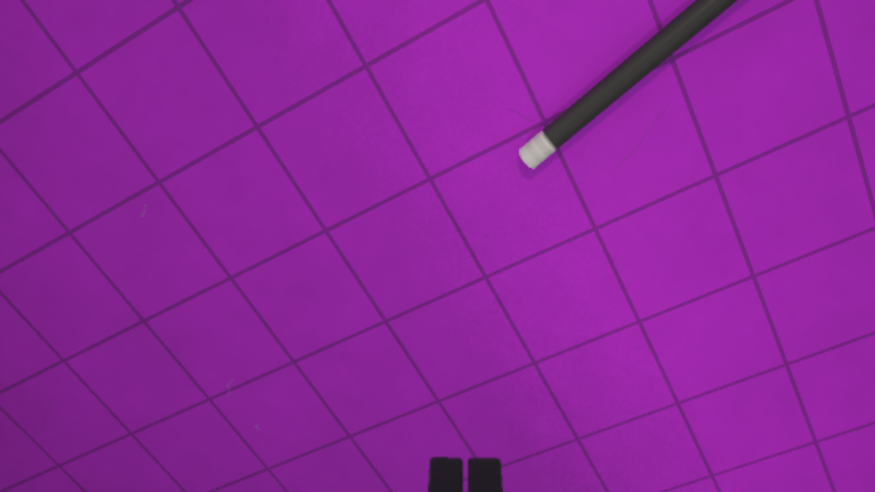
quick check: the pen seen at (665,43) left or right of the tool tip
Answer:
Going by the photo, right.
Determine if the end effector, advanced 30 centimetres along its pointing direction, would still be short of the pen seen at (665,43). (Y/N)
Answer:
N.
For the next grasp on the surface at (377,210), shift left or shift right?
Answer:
Left.
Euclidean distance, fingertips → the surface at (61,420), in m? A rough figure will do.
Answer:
It's 0.29 metres.
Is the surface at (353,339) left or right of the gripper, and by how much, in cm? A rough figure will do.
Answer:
5 centimetres to the left.
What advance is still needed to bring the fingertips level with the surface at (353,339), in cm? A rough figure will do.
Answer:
About 16 centimetres, forward only.
